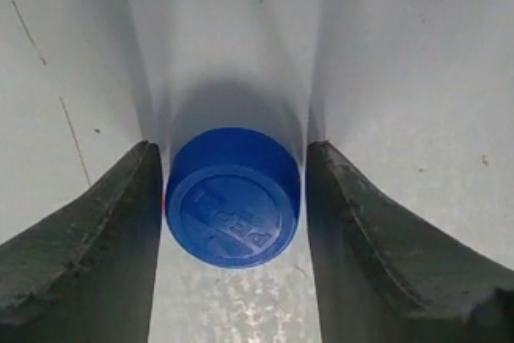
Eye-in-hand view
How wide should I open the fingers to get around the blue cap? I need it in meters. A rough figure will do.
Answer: 0.03 metres
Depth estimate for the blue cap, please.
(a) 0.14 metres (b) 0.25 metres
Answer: a
